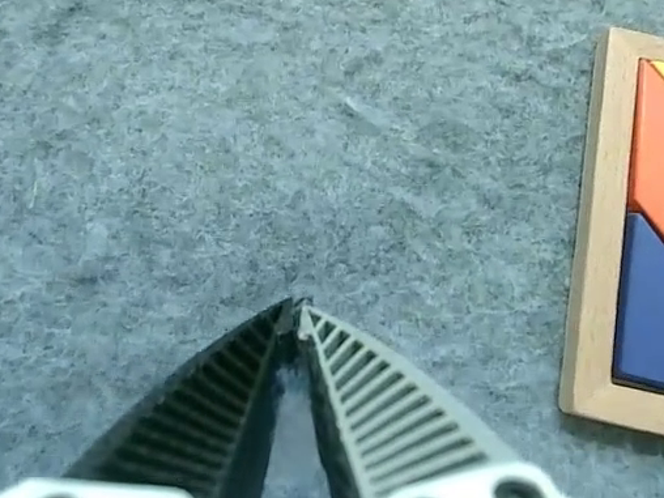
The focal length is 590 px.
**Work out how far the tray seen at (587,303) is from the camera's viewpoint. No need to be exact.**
16cm

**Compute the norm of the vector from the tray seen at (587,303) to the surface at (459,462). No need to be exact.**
10cm

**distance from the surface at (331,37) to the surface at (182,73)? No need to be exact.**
5cm

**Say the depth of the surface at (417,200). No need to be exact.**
17cm

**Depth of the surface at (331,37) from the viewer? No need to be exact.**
19cm

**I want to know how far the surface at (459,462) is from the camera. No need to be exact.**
8cm

